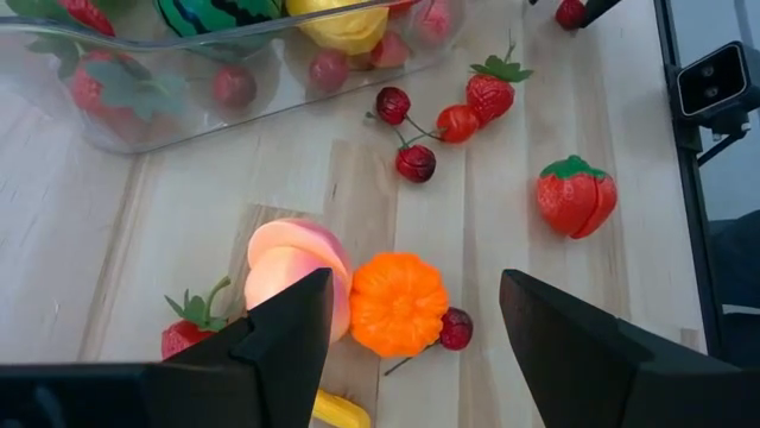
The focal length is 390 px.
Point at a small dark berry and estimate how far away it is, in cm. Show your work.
Location: (455, 329)
Edge pixels: (453, 350), (460, 309)
Size in the image = sqrt((460 - 453)^2 + (350 - 309)^2) = 42 px
Physical size ≈ 2.1 cm
Distance from the camera = focal length * physical size / size in the image = 390 * 2.1 / 42 = 19.5 cm
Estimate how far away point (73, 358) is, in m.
0.170
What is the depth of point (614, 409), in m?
0.062
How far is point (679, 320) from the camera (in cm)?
26.4
